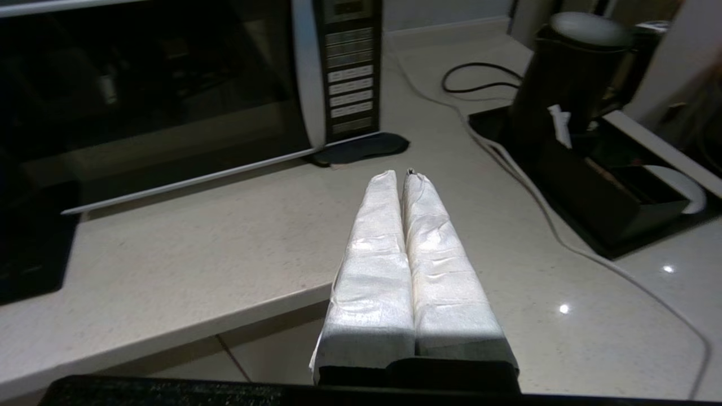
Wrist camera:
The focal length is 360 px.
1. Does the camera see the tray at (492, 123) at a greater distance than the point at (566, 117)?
yes
